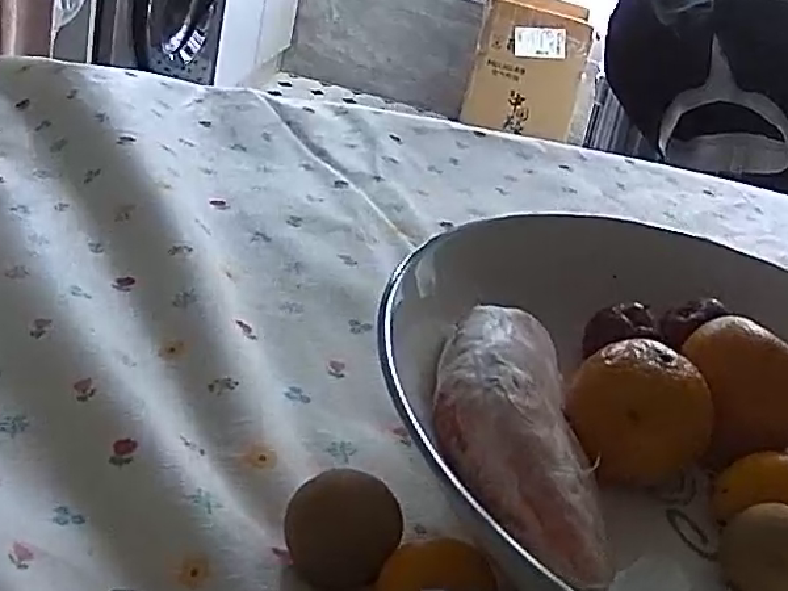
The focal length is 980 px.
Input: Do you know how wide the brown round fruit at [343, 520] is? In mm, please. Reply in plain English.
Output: I'd say 24 millimetres.
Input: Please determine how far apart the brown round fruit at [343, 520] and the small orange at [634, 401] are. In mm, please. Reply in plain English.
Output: Best guess: 85 millimetres.
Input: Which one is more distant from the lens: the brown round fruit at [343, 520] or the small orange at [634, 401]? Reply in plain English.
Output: The small orange is farther.
